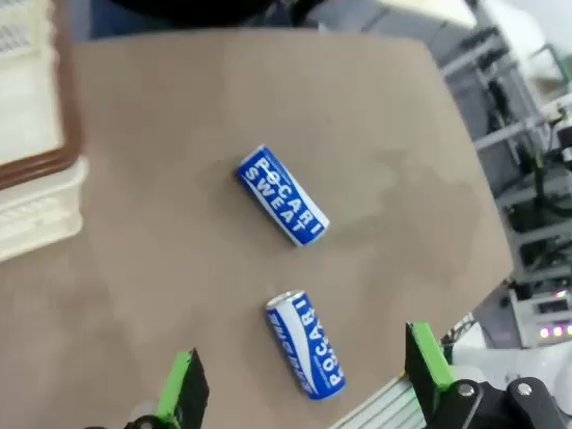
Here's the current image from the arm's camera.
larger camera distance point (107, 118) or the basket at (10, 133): Point (107, 118).
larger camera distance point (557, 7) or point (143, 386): Point (557, 7).
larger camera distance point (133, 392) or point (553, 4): Point (553, 4).
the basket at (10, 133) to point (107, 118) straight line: 12.6 centimeters.
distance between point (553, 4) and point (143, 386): 398.7 centimeters.
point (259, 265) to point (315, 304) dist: 10.7 centimeters.
